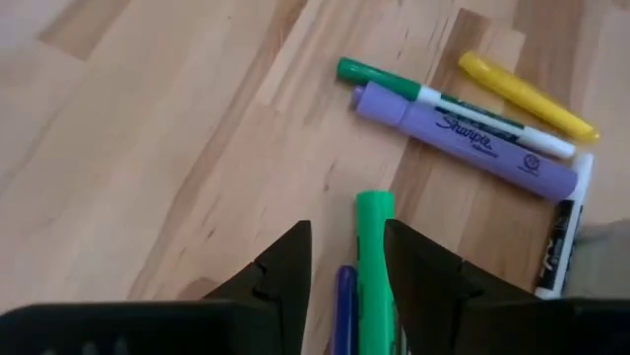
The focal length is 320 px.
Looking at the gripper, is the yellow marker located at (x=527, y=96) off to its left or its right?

Right.

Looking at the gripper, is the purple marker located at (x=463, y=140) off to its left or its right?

Right.

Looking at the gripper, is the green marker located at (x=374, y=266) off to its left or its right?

Right.

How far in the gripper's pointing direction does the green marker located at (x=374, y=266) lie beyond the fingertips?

20 mm.

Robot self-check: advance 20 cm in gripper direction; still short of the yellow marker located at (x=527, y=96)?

No.

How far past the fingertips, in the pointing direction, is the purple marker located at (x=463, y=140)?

60 mm.

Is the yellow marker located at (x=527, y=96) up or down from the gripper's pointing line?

Up.

